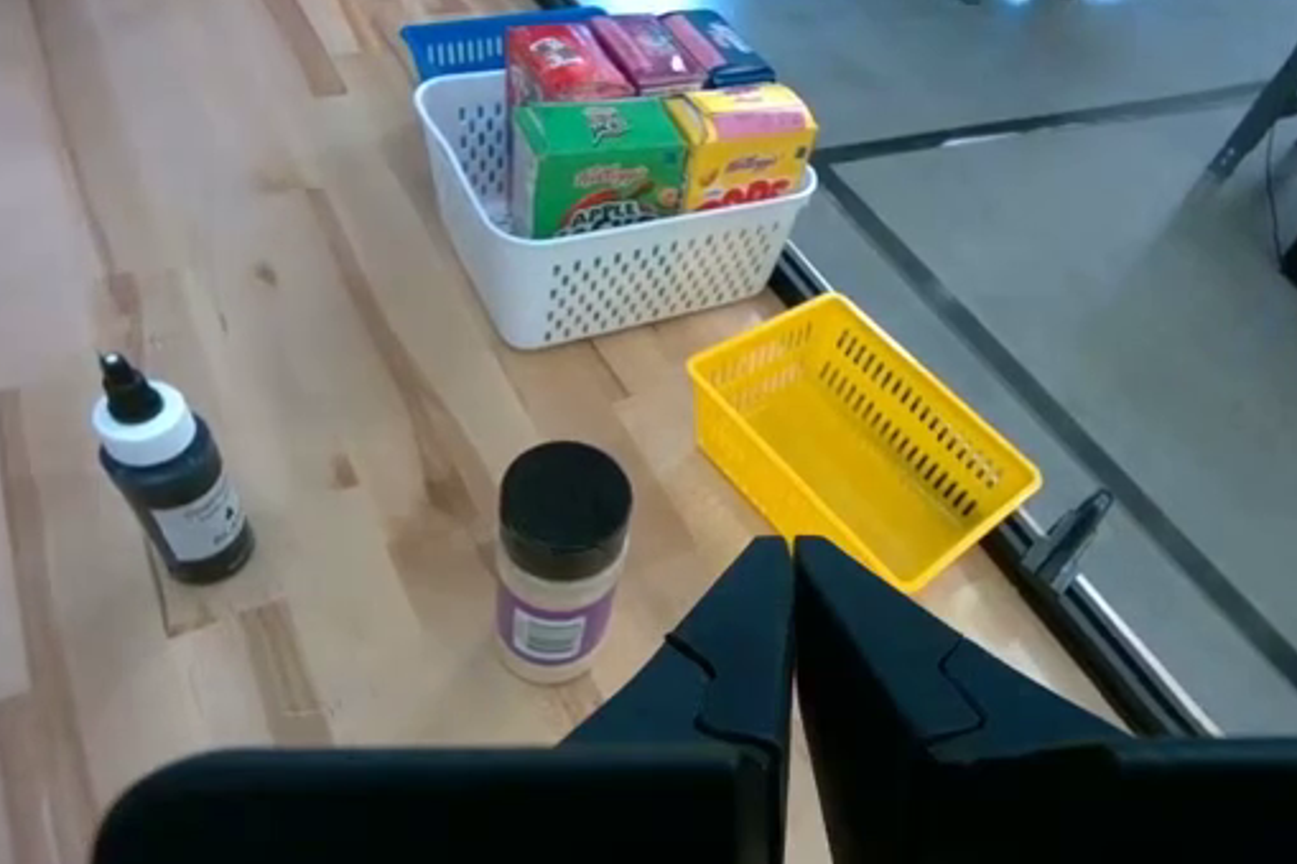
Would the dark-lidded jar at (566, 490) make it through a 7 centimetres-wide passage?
yes
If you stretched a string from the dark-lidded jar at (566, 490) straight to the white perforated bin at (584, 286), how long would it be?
Around 17.4 centimetres, point to point.
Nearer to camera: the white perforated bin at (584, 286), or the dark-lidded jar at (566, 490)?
The nearer one is the dark-lidded jar.
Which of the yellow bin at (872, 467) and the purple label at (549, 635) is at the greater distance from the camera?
Farther: the yellow bin
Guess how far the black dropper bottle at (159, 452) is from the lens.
The camera is 28.0 centimetres from the black dropper bottle at (159, 452).
